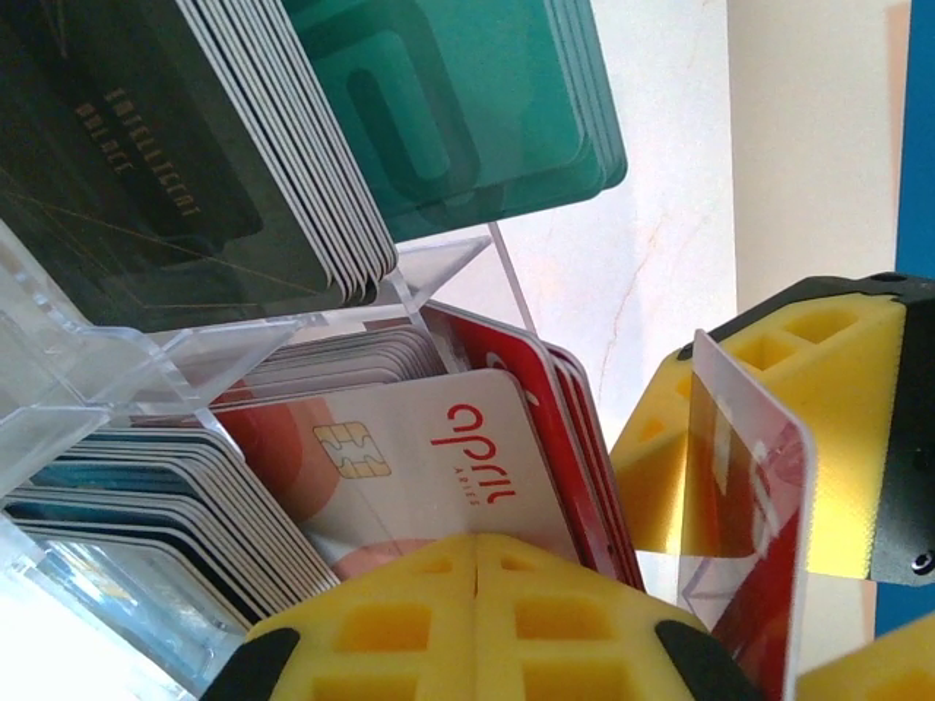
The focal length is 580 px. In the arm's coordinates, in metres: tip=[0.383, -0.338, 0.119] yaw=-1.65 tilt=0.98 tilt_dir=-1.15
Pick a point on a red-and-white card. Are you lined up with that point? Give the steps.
Red-and-white card: pixel (751, 451)
Where the gripper would land if it went straight down: (477, 563)
Gap right in the picture ≈ 0.004 m
Gap up in the picture ≈ 0.022 m
Picture right, in the arm's axes = (cos(yaw), sin(yaw)) = (cos(-1.65), sin(-1.65)) = (-0.079, -0.997)
Picture up, in the arm's axes = (-sin(yaw), cos(yaw)) = (0.997, -0.079)
Move = gap right * picture right + gap up * picture up = 0.004 * (-0.079, -0.997) + 0.022 * (0.997, -0.079) = (0.022, -0.006) m
Goal = tip + move = (0.383, -0.338) + (0.022, -0.006) = (0.405, -0.344) m
Distance to move = sqrt(0.022^2 + (-0.006)^2) = 0.023 m
Lined up (within 0.02 m)? 0.023 >= 0.02, so no
